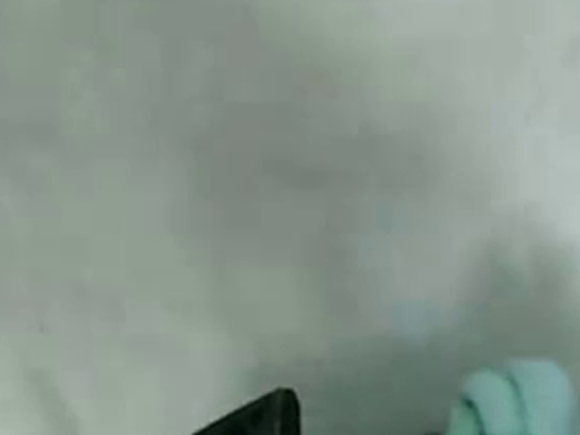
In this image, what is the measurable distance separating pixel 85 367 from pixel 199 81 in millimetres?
43

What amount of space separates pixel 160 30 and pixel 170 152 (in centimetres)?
1.5

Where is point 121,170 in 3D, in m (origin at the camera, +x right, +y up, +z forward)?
(-0.022, 0.006, 0.124)

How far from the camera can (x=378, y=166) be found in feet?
0.404

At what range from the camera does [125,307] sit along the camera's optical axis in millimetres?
129

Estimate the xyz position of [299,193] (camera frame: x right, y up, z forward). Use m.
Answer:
(0.001, 0.003, 0.124)

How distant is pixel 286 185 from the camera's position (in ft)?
0.407

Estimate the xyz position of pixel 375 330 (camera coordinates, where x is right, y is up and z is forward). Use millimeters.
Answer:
(12, -16, 130)

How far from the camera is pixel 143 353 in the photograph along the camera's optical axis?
0.131 meters

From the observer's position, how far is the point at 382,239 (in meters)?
0.126

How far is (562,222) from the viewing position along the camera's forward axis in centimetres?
12.5

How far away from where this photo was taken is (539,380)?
12.8 centimetres

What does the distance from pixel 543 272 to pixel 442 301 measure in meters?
0.015

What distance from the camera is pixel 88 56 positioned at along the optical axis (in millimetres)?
119

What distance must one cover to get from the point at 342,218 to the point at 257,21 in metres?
0.028

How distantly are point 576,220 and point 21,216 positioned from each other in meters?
0.074

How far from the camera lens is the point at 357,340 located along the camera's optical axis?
0.131m

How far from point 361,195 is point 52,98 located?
41 mm
